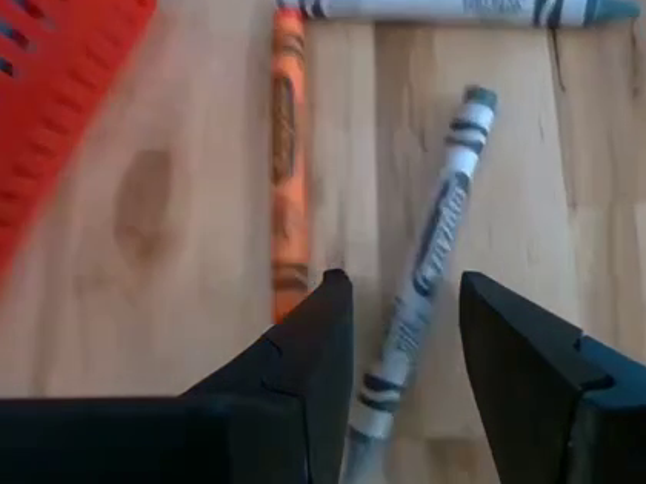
Input: Distance between end-effector fingertips and the red basket at x=9, y=9, in millimeters? No need to be exact. Digits only.
Output: 105
Input: The gripper must shift which way to line up with the grey crayon at x=546, y=6, left or right?
Output: right
Input: If the end effector travels 20 millimetres straight along where it's pointed, does it stop short of the orange crayon at x=289, y=114? (yes/no)
Output: Yes.
Input: how far is the grey-silver crayon at x=385, y=378 away from the gripper tips
Report lengths in millimeters. No need to be exact. Digits only.
Output: 20
Input: L/R offset to the orange crayon at x=289, y=114 from the tips, in millimeters? No need to be exact. Digits only. Count left as positive.
Output: 30
Input: What forward distance along the approach axis separates the fingertips from the grey crayon at x=546, y=6, in millimeters? No need to be exact. Digits only.
Output: 35
Input: Compute the up-down displacement of the orange crayon at x=289, y=114 from the gripper's pointing axis in the gripper frame. Report lengths in millimeters. No need to be exact. Digits only. Positive means up.
Output: 33
